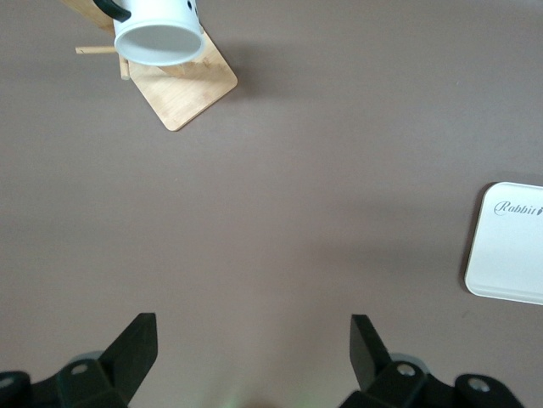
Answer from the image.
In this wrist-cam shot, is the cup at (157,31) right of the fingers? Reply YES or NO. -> NO
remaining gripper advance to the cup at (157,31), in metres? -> 0.176 m
